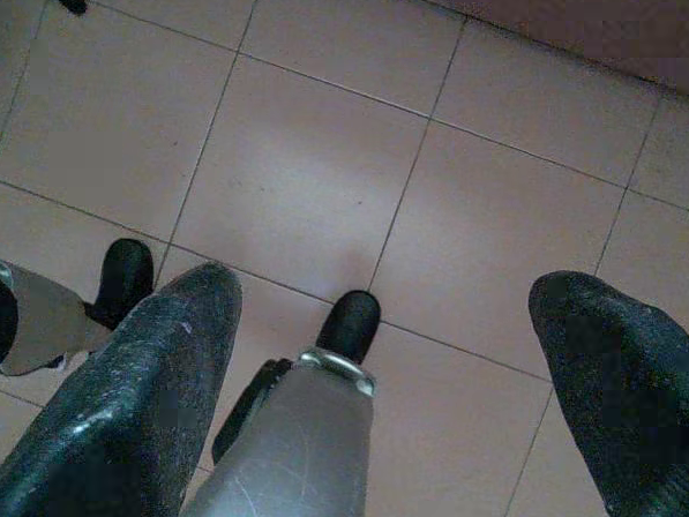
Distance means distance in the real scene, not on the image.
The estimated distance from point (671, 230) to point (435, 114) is thirty-seven centimetres.
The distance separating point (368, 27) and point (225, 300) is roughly sixty-six centimetres.
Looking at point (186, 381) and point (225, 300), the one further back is point (225, 300).
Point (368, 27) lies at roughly sixty-six centimetres from the camera.
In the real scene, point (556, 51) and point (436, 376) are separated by forty-nine centimetres, point to point.
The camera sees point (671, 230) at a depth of sixty-five centimetres.
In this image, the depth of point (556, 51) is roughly sixty-five centimetres.
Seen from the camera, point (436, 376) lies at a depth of sixty-six centimetres.
